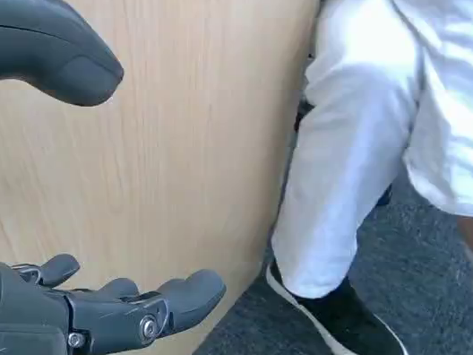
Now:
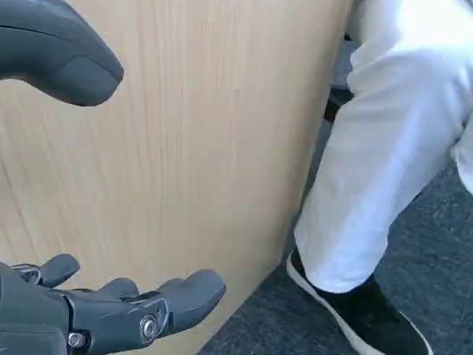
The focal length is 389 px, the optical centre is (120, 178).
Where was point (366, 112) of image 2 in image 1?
[325, 121]
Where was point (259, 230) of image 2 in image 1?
[237, 240]
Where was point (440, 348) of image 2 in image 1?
[414, 350]
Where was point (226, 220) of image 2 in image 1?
[203, 230]
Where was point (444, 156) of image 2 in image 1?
[397, 161]
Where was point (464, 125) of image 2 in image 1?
[410, 131]
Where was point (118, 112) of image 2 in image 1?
[93, 123]
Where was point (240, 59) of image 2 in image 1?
[206, 75]
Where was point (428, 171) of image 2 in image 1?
[385, 176]
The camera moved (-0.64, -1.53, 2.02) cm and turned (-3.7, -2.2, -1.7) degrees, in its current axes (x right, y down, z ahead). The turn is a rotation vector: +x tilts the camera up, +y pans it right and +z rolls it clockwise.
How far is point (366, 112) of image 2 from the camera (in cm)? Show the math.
Match in image 1: (325, 121)
Lens distortion: small
Without the rotation = (325, 121) rotated by (3.7, 2.2, 1.7) degrees = (349, 100)
Parallax in x = 349 - 366 = -17 px
Pixels from centre = 349 - 120 = 229 px
Depth = (focal length · move right - pixels from centre · move ahead) / parallax = (389 · (-0.64) - 229 · 2.02) / (-17) = (-248.96 - 462.58) / (-17) = -711.54 / (-17) = 41.9 cm
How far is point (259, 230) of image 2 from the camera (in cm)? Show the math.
Match in image 1: (237, 240)
Lens distortion: small
Without the rotation = (237, 240) rotated by (3.7, 2.2, 1.7) degrees = (251, 219)
Parallax in y = 219 - 230 = -11 px
Pixels from centre = 219 - 178 = 41 px
Depth = (focal length · move down - pixels from centre · move ahead) / parallax = (389 · (-1.53) - 41 · 2.02) / (-11) = (-595.17 - 82.82) / (-11) = -677.99 / (-11) = 61.6 cm
